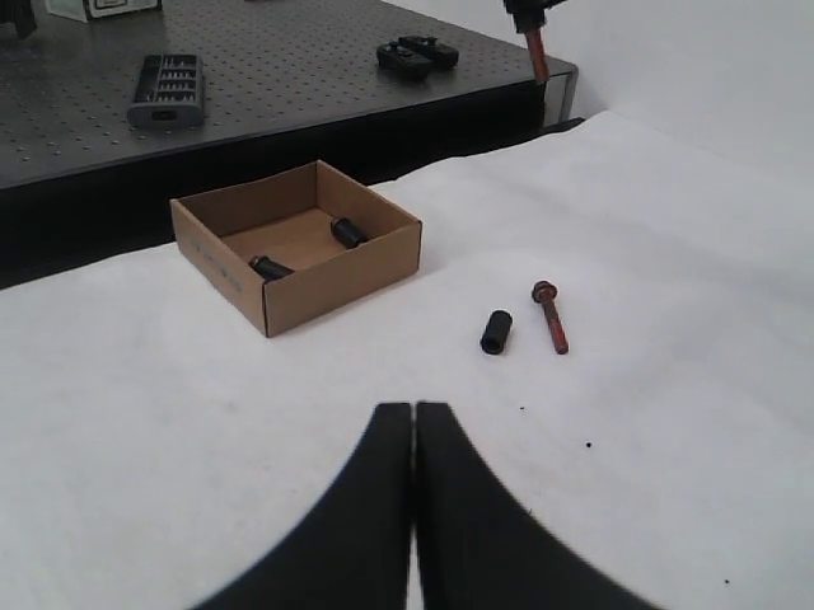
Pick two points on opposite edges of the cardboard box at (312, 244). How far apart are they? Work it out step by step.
Physical size: about 17.3 cm
Endpoints: (204, 273), (414, 217)
Apparent size = sqrt((414 - 204)^2 + (273 - 217)^2) = 217 px
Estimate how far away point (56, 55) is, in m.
0.787
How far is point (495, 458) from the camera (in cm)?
37.3
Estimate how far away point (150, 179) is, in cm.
57.6
